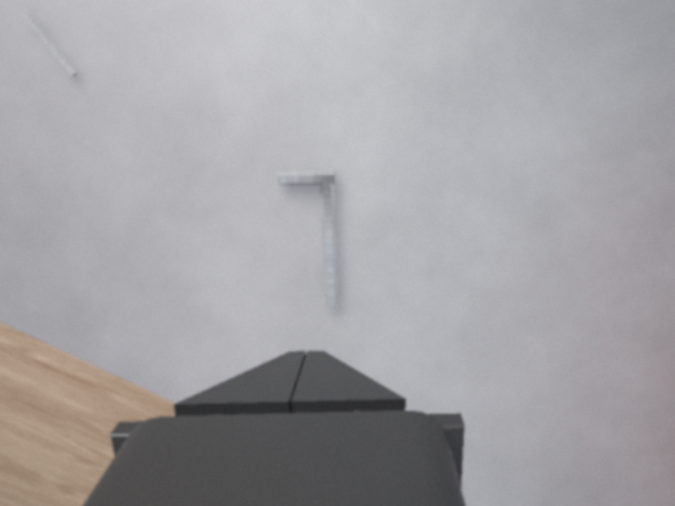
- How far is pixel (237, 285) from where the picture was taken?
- Approximately 342 millimetres.
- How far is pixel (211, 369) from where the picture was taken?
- Approximately 363 millimetres.
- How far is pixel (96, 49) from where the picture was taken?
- Approximately 301 millimetres.
